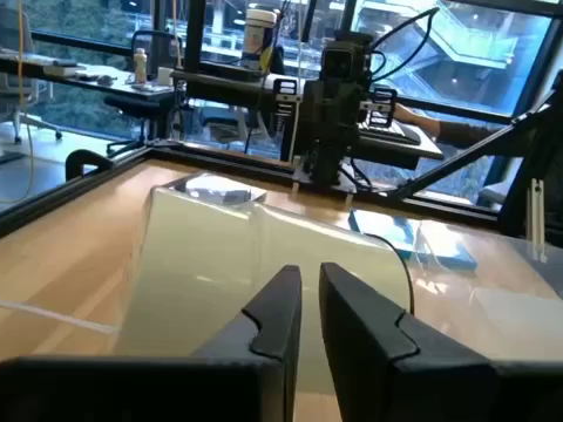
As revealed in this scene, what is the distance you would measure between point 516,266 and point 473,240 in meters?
0.08

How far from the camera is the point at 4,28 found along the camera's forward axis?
109.11 inches

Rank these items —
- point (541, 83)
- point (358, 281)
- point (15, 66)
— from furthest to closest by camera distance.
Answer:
1. point (541, 83)
2. point (15, 66)
3. point (358, 281)

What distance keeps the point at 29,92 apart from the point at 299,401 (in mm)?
4231

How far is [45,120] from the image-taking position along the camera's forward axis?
3673mm

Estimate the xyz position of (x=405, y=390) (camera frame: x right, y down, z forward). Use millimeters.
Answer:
(17, 25, 53)

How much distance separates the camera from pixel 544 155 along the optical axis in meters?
0.69

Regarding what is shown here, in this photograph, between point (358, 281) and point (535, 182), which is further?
point (535, 182)

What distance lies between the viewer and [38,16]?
10.798ft

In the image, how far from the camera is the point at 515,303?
36.1cm

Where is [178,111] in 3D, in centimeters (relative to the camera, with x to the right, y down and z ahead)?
(-63.3, -60.9, 231.2)

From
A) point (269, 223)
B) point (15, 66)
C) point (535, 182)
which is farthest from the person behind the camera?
point (15, 66)

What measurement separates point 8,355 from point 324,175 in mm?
590

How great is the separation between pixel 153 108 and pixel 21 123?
207.6cm

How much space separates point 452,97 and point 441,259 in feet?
8.84

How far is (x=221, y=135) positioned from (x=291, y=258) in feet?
9.88

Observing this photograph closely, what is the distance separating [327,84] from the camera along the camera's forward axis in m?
0.58

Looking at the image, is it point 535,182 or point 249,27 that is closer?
point 535,182

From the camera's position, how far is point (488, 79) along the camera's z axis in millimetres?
2805

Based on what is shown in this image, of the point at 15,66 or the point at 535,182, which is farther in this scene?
the point at 15,66

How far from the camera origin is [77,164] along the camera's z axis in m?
0.63

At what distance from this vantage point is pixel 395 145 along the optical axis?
40.26 inches

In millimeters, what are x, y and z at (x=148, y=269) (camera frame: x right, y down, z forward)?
(-57, 25, 161)
